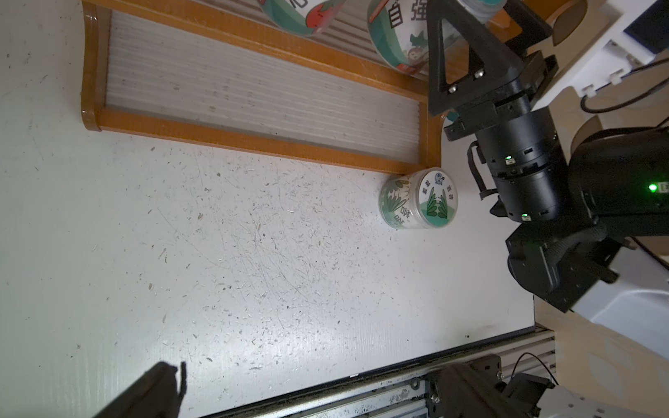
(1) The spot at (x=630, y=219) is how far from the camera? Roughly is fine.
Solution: around 0.24 m
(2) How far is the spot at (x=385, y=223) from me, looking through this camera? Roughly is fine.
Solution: around 0.47 m
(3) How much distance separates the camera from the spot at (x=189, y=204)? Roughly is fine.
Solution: around 0.33 m
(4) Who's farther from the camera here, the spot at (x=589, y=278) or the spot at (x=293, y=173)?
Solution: the spot at (x=293, y=173)
